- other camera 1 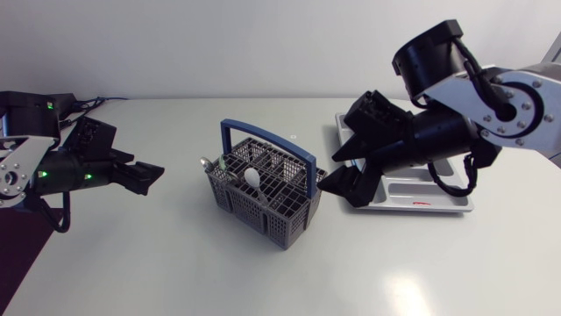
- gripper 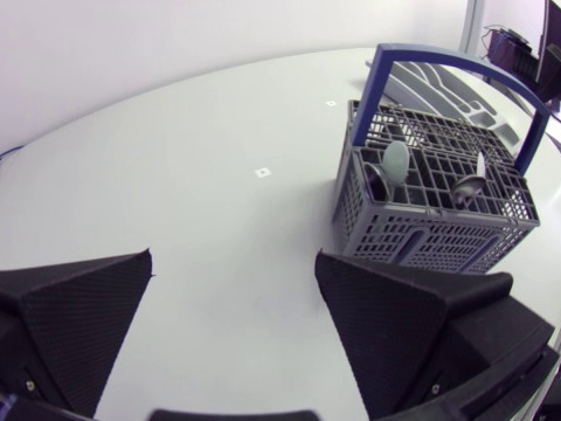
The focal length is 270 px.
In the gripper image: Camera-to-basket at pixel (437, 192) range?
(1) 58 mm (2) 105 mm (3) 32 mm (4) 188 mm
4
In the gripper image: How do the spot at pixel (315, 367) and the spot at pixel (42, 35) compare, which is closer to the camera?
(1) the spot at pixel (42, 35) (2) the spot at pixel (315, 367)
2
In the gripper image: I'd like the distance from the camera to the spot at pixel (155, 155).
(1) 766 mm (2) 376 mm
2
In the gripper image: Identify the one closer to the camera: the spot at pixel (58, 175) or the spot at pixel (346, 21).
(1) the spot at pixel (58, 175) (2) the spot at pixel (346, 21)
1
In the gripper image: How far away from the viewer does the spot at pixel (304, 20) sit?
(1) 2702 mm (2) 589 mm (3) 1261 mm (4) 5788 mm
2
